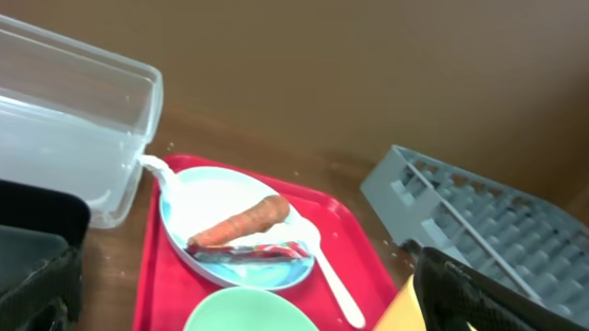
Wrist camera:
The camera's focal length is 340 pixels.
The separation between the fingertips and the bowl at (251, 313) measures 20.8 cm.
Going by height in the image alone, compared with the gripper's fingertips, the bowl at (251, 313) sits lower.
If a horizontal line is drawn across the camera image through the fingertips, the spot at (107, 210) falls above it.
